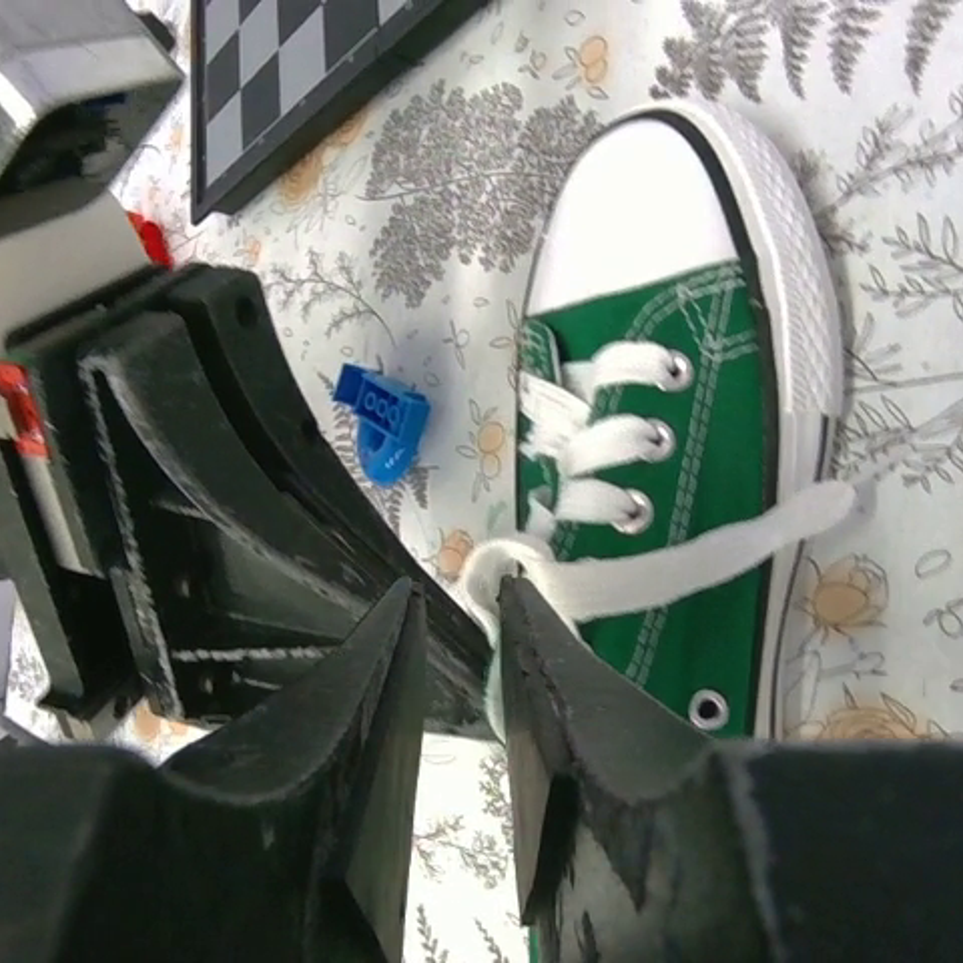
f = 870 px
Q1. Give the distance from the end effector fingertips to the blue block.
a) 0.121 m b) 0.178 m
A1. b

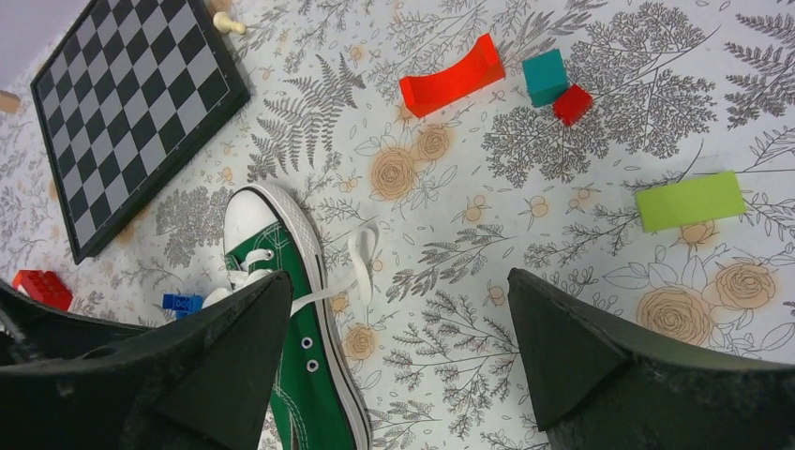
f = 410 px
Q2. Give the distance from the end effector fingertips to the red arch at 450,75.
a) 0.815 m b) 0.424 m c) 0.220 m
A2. c

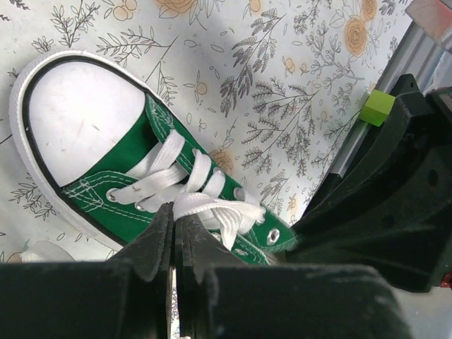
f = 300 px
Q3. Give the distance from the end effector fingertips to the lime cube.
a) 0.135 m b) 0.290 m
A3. b

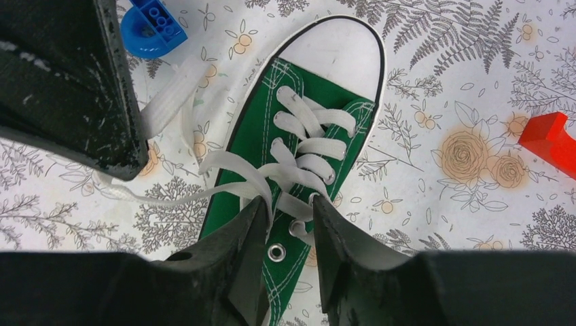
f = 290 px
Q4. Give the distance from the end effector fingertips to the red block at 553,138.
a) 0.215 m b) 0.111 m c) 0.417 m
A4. a

